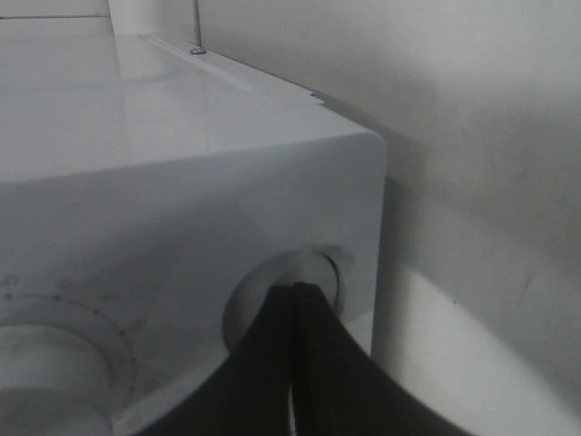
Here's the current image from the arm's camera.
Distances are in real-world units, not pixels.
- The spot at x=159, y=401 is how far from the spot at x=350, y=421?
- ~6.4 cm
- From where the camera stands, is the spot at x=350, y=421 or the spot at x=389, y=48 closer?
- the spot at x=350, y=421
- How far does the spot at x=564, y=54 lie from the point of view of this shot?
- ~8.0 cm
